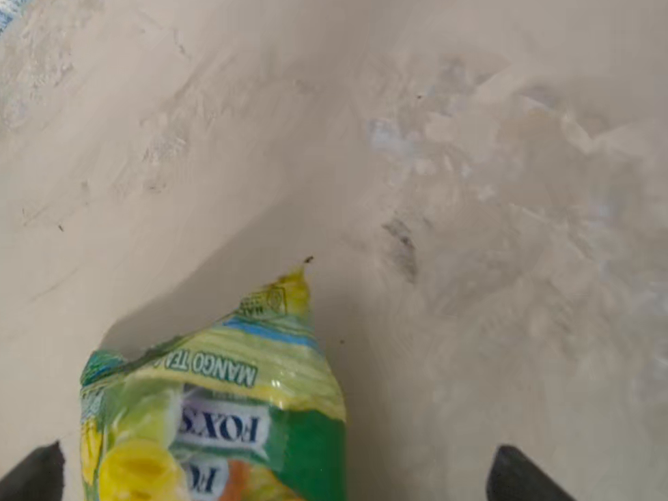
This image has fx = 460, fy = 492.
Would the yellow-green snack at pixel (211, 422) survive a crop that discards the right half of the image?
[A] yes [B] no

[A]

If the yellow-green snack at pixel (211, 422) swapped spots with whatever lies at the centre of the frame, would the centre item head right or left?
[A] left [B] right

[A]

